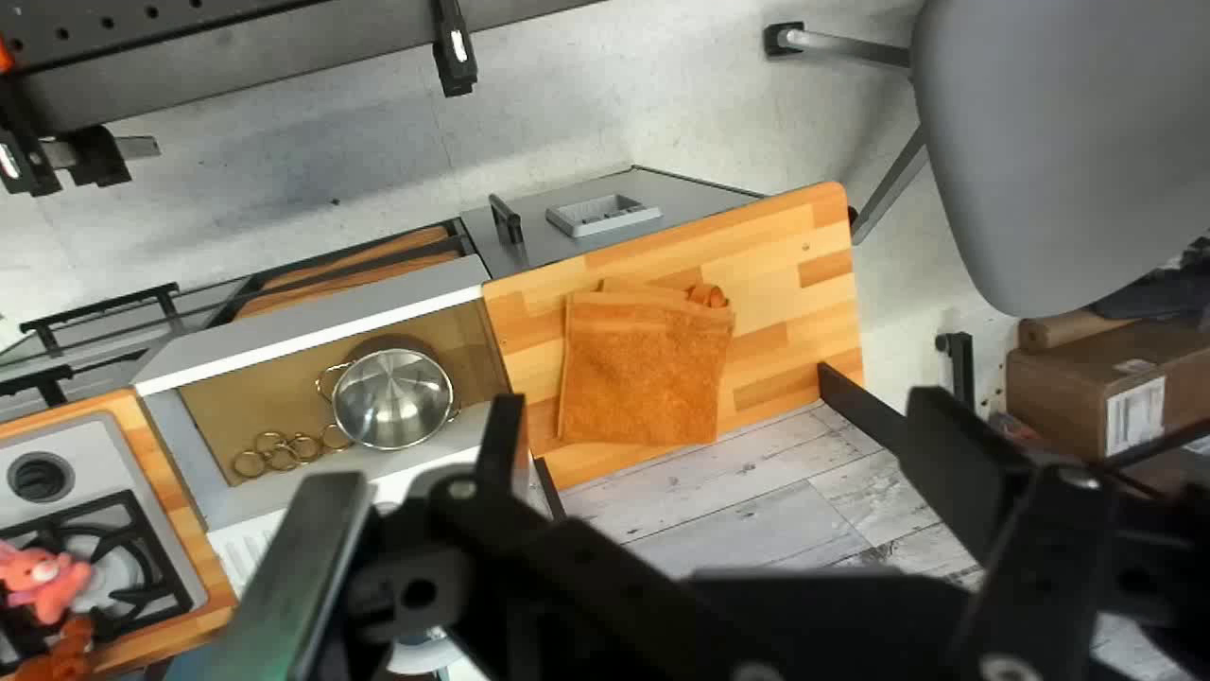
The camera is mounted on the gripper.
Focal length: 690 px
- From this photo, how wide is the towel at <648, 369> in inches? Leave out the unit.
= 6.8
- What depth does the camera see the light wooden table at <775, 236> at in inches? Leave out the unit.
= 28.8
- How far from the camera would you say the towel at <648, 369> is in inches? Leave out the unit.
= 28.7
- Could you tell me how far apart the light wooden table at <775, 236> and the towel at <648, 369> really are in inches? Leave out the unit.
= 7.6
